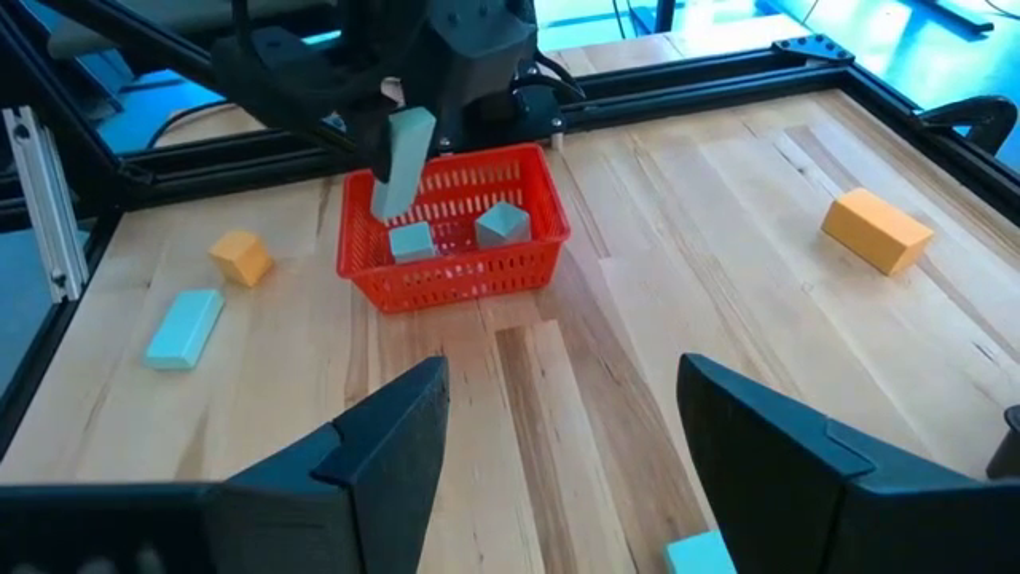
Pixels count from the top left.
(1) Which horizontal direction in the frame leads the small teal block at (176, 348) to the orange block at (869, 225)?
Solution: right
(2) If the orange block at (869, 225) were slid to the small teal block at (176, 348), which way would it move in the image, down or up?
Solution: down
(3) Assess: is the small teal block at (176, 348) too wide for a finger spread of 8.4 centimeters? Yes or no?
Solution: no
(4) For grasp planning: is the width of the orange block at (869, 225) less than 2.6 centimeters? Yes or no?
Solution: no
